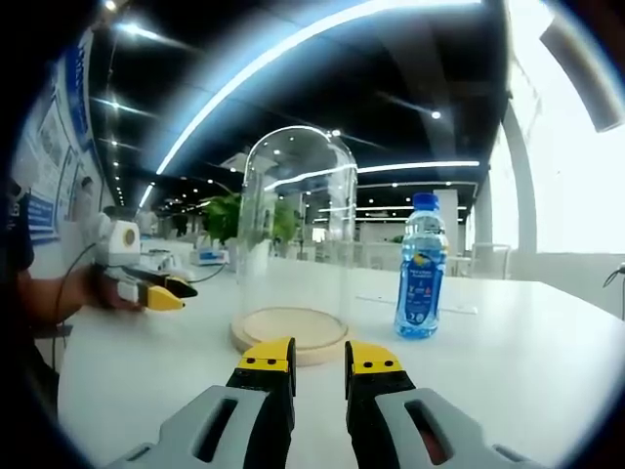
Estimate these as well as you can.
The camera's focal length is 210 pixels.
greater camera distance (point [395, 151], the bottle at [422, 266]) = point [395, 151]
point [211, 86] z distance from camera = 184.9 centimeters
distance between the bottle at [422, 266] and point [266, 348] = 22.5 centimeters
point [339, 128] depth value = 289.8 centimeters
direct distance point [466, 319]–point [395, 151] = 362.9 centimeters
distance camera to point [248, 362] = 8.1 centimeters
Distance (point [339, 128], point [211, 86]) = 202.7 centimeters
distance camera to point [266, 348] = 9.6 centimeters
